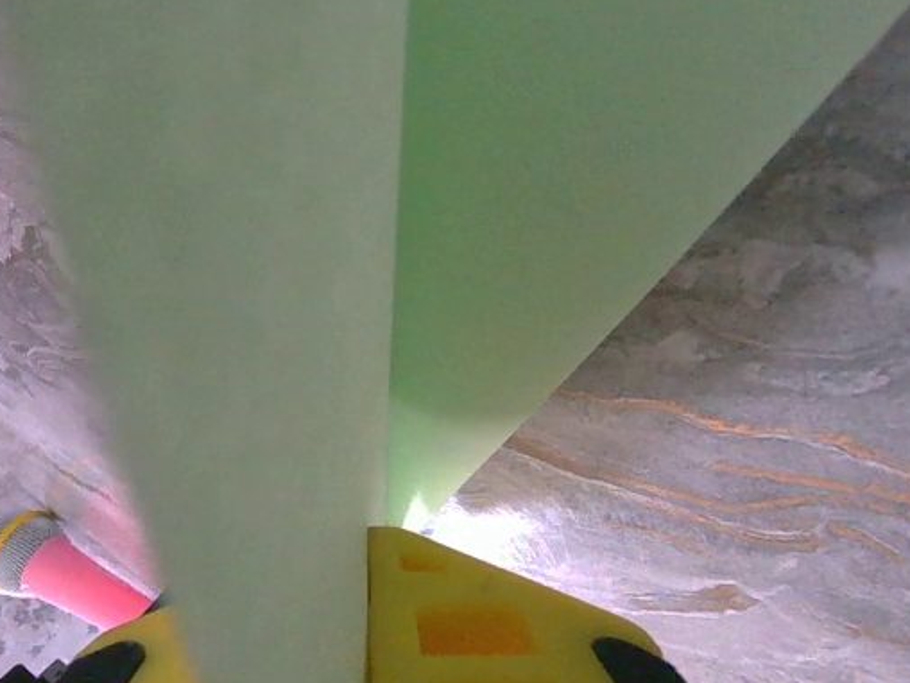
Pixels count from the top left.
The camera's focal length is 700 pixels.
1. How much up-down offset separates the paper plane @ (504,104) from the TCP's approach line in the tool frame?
Moving 59mm up aligns it.
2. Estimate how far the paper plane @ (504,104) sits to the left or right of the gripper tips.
14mm right, roughly.
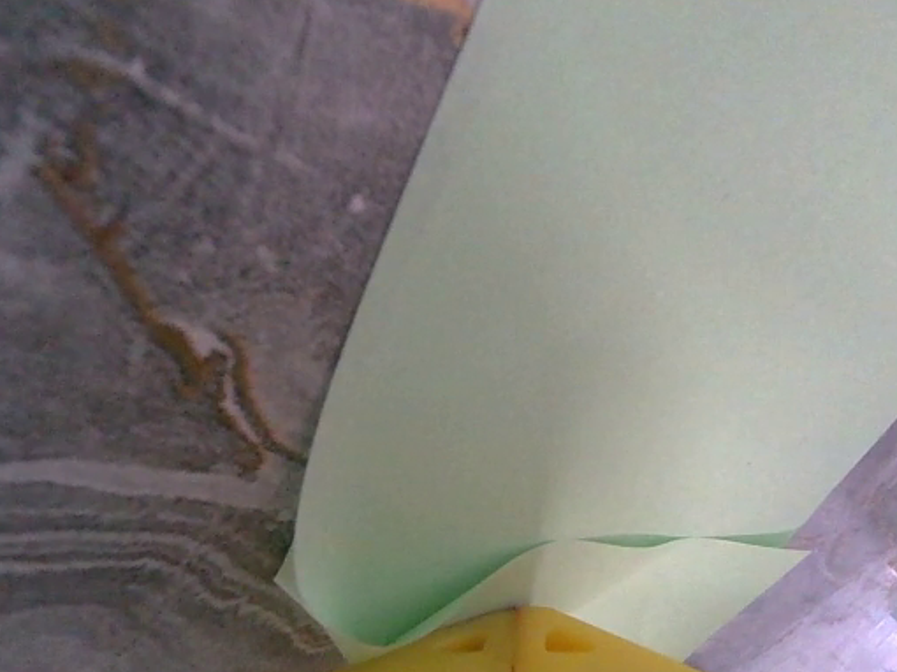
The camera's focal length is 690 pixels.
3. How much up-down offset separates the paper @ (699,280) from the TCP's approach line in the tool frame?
Moving 51mm up aligns it.
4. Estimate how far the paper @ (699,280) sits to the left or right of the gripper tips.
20mm right, roughly.
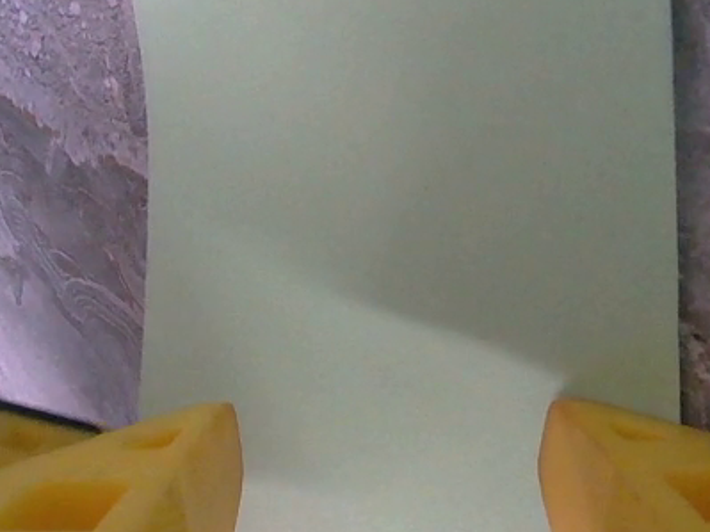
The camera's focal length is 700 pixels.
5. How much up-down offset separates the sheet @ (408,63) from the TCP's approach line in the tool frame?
Moving 45mm up aligns it.
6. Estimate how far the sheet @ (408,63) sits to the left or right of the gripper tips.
1mm right, roughly.
